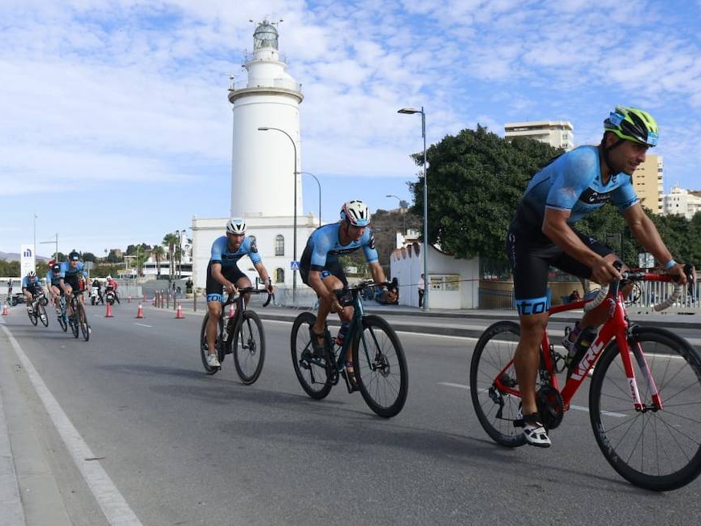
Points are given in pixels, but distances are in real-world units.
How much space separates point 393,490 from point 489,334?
1.48m

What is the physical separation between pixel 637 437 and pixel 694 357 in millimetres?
588

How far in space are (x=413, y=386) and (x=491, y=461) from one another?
343 cm

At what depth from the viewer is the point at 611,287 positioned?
4.18m

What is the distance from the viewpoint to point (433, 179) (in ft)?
152

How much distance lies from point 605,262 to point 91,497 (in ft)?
9.89

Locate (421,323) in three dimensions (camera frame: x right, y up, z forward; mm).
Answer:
(2110, -1792, 23732)

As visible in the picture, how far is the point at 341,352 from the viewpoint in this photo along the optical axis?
22.0 feet

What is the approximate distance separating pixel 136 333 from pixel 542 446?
14778 millimetres

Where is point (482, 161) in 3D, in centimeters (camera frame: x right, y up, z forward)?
(732, 563, 4513)

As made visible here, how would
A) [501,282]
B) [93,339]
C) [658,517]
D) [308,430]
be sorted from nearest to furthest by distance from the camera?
[658,517] → [308,430] → [93,339] → [501,282]

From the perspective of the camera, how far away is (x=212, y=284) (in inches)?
344

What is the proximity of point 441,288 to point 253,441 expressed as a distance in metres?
39.0

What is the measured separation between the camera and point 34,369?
10.7 meters

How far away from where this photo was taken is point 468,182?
147ft

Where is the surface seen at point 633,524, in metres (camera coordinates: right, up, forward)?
(1.26, -1.16, 3.57)

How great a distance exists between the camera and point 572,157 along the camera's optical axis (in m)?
4.28

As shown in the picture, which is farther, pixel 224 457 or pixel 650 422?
pixel 224 457

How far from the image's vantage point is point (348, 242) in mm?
6701

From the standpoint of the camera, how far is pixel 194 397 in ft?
25.6

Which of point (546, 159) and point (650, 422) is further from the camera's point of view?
point (546, 159)

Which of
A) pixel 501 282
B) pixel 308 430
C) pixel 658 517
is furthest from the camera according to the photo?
pixel 501 282

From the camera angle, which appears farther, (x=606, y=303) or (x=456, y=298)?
(x=456, y=298)
